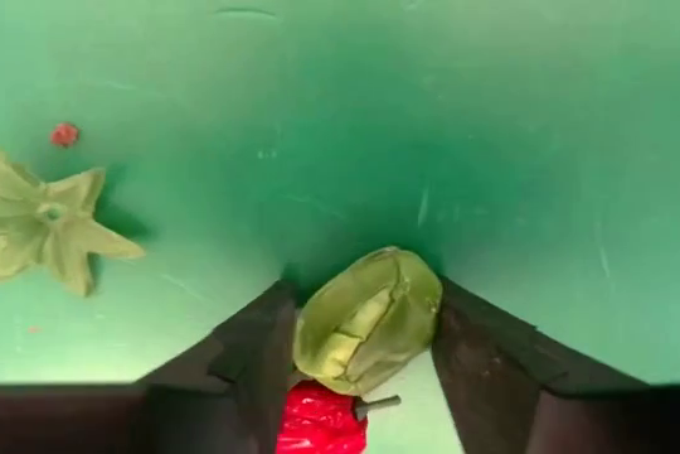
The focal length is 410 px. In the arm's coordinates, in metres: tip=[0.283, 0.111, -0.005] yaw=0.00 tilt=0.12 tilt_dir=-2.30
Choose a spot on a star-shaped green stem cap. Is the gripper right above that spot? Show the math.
Star-shaped green stem cap: pixel (34, 213)
Going straight down, the gripper lands at: (365, 295)
Error right in the picture ≈ -0.085 m
Error up in the picture ≈ 0.022 m
Picture right, in the arm's axes = (cos(yaw), sin(yaw)) = (cos(0.00), sin(0.00)) = (1.000, 0.000)
Picture up, in the arm's axes = (-sin(yaw), cos(yaw)) = (0.000, 1.000)
Move = error right × picture right + error up × picture up = -0.085 × (1.000, 0.000) + 0.022 × (0.000, 1.000) = (-0.085, 0.022) m
Target = tip + move = (0.283, 0.111) + (-0.085, 0.022) = (0.198, 0.133) m
Distance to move = √((-0.085)² + 0.022²) = 0.088 m
Lined up (within 0.02 m)? 0.088 ≥ 0.02, so no
